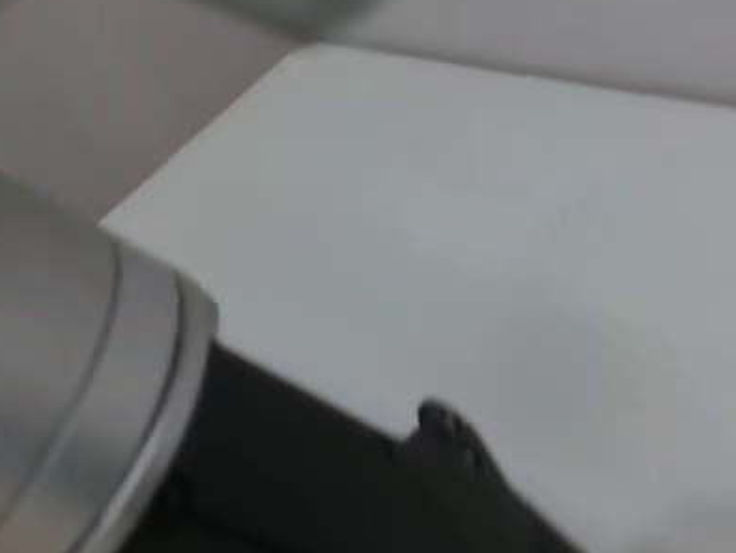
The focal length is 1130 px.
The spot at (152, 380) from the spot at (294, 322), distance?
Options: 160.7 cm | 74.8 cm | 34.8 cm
34.8 cm
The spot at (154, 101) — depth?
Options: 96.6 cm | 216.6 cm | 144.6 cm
96.6 cm
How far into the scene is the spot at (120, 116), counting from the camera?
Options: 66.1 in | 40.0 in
40.0 in
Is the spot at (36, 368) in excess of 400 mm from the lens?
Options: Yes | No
No
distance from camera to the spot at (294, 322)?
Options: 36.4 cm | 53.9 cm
53.9 cm
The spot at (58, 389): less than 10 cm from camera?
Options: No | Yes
No
